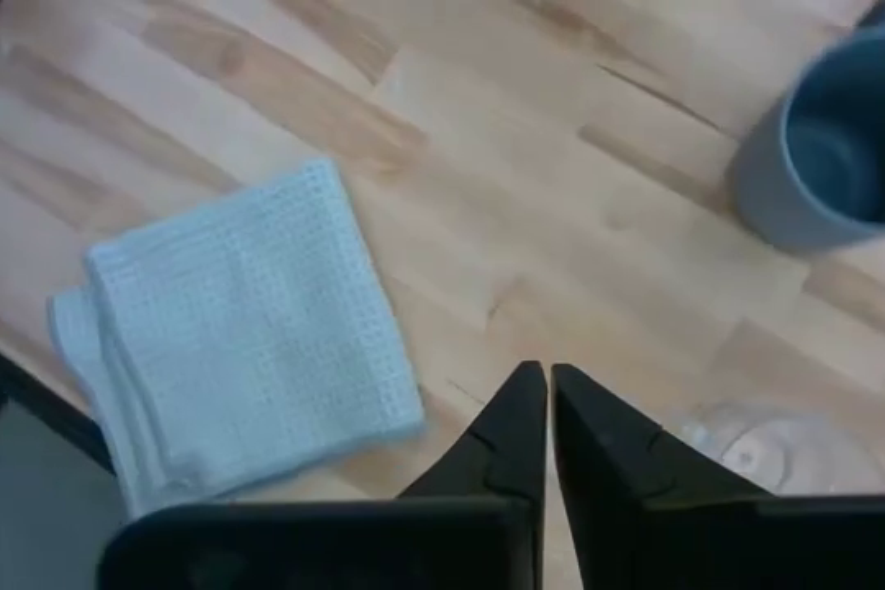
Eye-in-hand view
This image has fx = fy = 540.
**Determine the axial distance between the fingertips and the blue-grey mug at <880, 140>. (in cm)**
I'd say 19.0cm.

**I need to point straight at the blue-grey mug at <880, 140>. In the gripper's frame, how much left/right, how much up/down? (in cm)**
Shift 18.3cm to the right and 3.3cm up.

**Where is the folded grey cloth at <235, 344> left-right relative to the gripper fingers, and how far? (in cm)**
Should be 17.8cm to the left.

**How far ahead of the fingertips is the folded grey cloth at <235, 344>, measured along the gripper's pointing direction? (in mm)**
It's 197mm.

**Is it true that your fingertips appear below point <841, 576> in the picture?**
No.

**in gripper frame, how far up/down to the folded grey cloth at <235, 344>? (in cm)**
Move 8.9cm down.

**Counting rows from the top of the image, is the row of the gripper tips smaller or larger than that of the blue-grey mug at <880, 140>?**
The row number is larger for the gripper tips.

